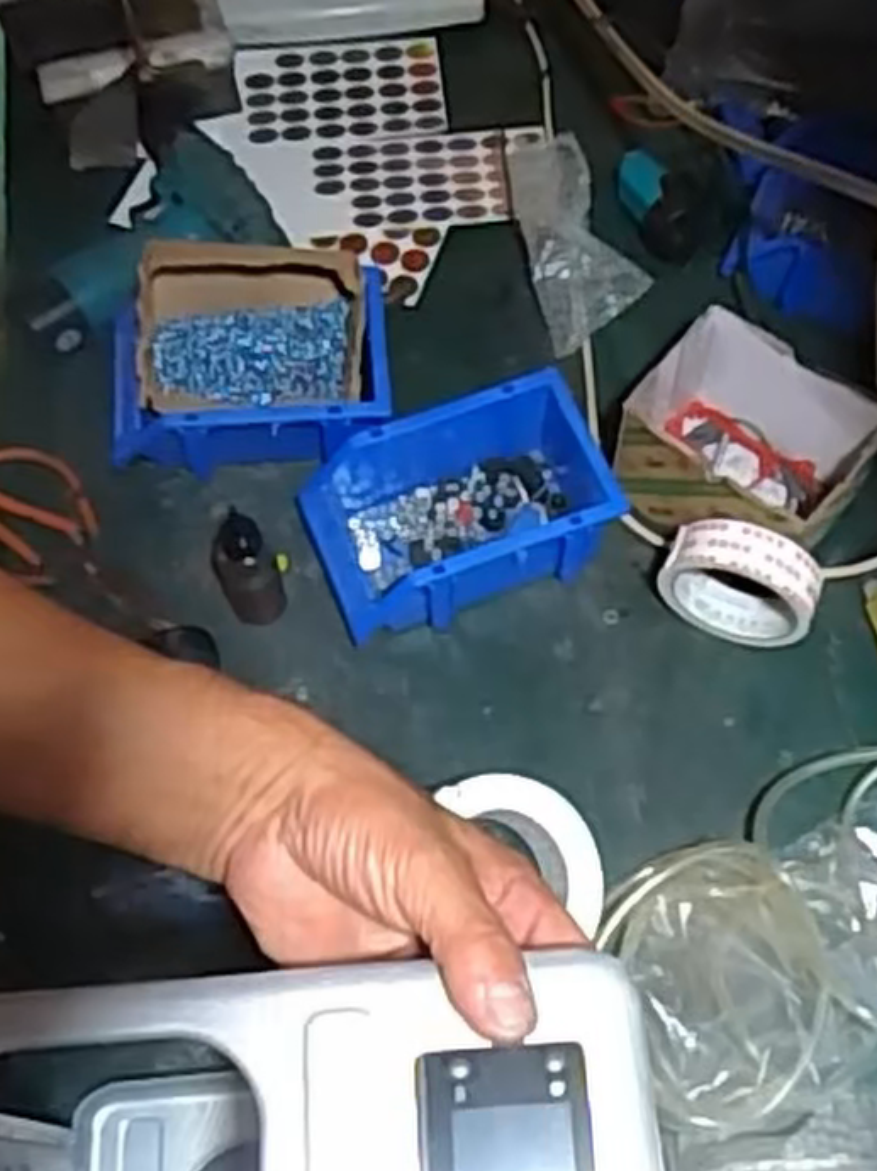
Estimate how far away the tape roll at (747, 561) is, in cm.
76.8
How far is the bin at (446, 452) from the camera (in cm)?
79.7
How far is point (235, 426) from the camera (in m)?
0.753
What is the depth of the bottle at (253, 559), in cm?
78.1
